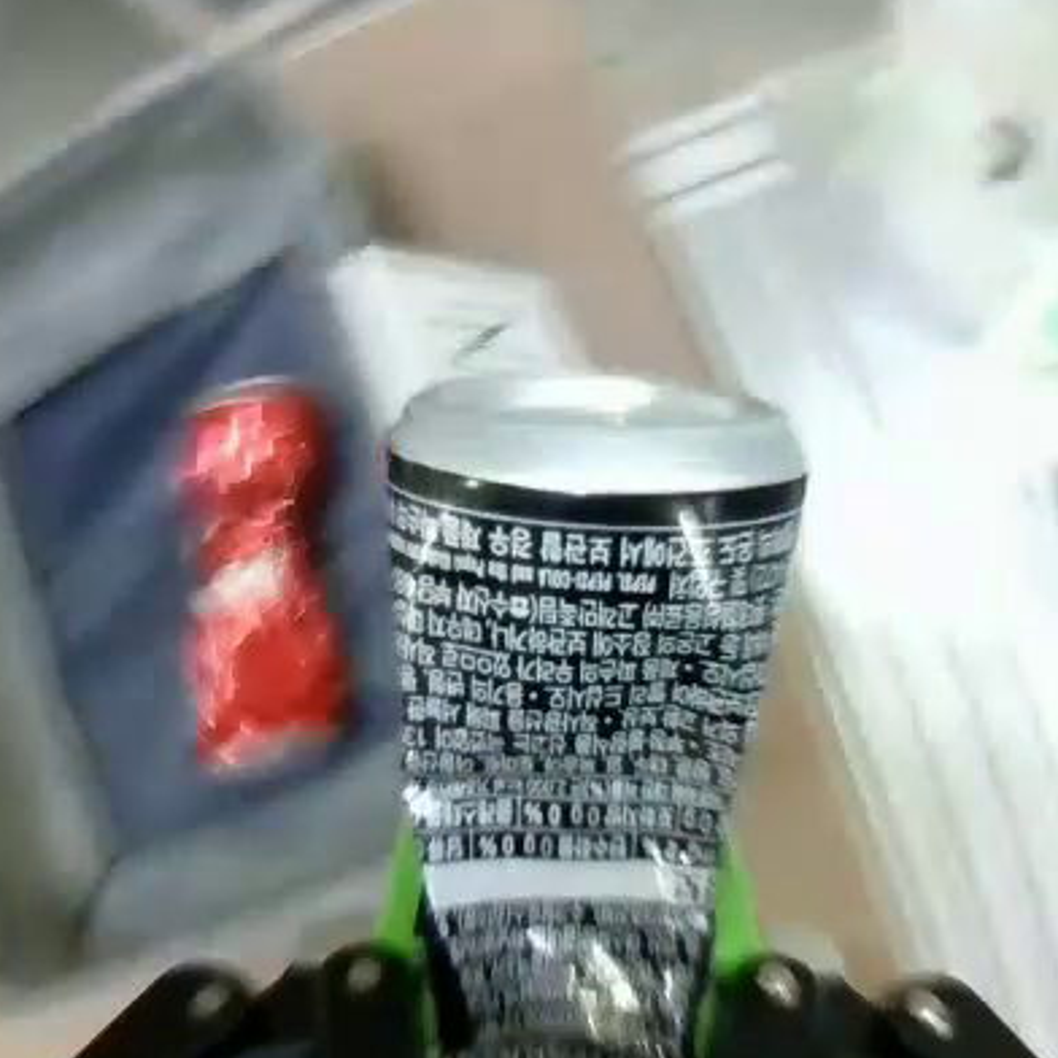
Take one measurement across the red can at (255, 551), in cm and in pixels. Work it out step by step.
Physical size ≈ 14.8 cm
Opposite edges: (239, 383), (275, 754)
Size in pixels = √((275 - 239)² + (754 - 383)²) = 373 px
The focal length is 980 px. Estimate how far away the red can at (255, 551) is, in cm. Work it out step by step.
Depth = focal length · physical size / size in pixels = 980 · 14.8 / 373 = 38.9 cm
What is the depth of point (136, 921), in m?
0.366
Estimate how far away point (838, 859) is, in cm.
33.9
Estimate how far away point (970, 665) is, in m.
0.462
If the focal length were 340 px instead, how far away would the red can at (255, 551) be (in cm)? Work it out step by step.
Depth = focal length · physical size / size in pixels = 340 · 14.8 / 373 = 13.5 cm
